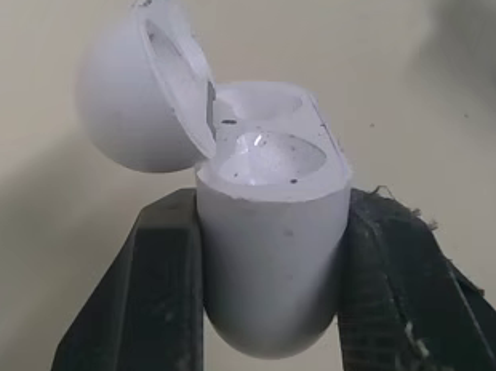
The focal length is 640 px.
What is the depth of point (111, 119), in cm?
8.3
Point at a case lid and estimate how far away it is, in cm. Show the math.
Location: (143, 98)
Endpoints: (113, 25), (180, 169)
Span in pixels = √((180 − 113)² + (169 − 25)²) = 159 px
Physical span ≈ 2.1 cm
Depth = focal length × physical span ÷ span in pixels = 640 × 2.1 ÷ 159 = 8.5 cm
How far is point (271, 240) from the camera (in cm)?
7.7
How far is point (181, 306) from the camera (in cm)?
6.6
